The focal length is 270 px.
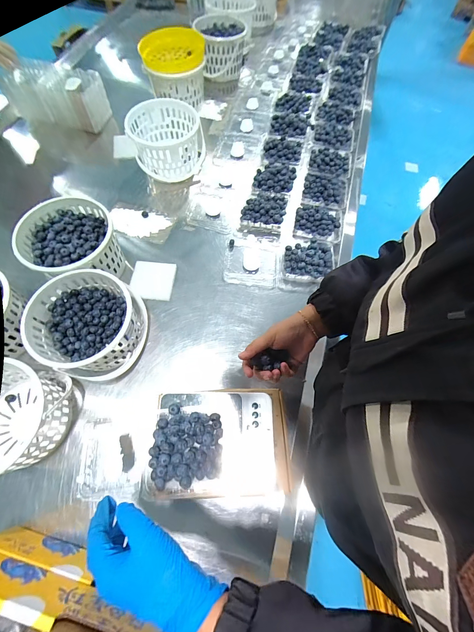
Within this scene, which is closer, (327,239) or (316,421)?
(316,421)

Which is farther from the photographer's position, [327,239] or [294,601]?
[327,239]

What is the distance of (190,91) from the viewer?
860 millimetres

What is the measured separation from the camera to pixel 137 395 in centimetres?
52.6

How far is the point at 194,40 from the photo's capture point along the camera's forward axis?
756mm

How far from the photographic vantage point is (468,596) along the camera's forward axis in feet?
0.396

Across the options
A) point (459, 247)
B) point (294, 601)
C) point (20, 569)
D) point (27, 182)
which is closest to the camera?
point (459, 247)

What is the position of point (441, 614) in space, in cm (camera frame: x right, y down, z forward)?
(9.8, 14.3, 12.8)

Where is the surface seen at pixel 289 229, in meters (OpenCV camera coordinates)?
(0.131, -0.217, 0.668)

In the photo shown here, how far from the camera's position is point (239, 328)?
0.567 metres

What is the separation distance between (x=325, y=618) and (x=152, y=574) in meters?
0.150

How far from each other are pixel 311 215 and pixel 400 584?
0.654m

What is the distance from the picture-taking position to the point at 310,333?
393 mm

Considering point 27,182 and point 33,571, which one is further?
point 27,182

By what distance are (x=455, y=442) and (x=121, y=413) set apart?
513 mm

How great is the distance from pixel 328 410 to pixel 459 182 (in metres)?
0.283

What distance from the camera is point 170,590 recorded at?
0.229m

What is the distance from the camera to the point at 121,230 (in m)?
0.688

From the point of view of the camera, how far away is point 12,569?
32.7 centimetres

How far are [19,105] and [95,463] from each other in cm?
111.5

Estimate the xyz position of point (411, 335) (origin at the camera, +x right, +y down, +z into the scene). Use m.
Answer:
(0.124, 0.014, 0.189)

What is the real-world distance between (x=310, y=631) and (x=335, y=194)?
0.774 meters

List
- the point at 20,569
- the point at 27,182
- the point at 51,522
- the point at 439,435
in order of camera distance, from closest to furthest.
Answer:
the point at 439,435 < the point at 20,569 < the point at 51,522 < the point at 27,182
